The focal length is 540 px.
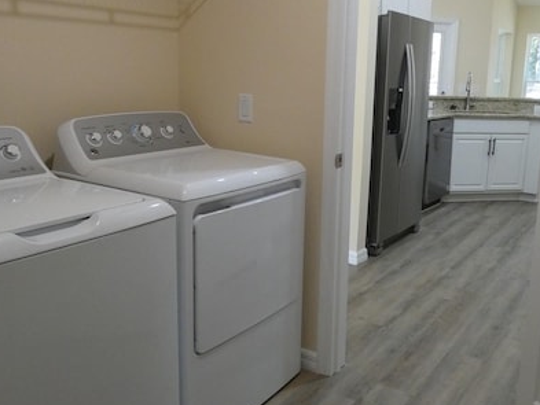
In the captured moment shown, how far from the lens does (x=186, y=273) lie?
5.52 ft

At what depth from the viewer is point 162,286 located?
1.54m

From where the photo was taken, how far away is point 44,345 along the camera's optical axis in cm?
128

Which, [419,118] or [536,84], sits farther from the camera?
[536,84]

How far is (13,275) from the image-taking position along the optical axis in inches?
47.4

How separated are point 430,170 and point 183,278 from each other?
137 inches

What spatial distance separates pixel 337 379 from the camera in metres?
2.28

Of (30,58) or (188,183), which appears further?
(30,58)

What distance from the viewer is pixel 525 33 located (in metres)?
9.41

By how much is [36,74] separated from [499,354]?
2.26m

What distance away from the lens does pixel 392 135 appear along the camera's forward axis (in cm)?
366

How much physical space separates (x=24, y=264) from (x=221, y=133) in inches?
51.7

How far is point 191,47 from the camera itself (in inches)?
97.0

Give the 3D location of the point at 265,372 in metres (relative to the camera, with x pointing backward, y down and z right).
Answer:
(-2.10, 0.65, -0.01)

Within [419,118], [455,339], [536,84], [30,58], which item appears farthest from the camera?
[536,84]

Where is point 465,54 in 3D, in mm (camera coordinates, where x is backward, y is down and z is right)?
(-7407, -2129, 2795)

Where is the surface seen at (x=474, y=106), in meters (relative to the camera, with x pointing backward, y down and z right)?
(-5.86, -1.09, 2.32)

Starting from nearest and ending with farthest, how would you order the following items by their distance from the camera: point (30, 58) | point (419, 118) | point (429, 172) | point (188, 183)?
point (188, 183) → point (30, 58) → point (419, 118) → point (429, 172)

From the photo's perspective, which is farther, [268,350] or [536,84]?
[536,84]

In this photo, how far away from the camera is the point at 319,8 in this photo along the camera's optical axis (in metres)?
2.03

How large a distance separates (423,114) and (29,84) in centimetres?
286

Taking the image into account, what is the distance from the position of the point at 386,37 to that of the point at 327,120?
1.64 meters

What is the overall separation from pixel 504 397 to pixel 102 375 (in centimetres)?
157
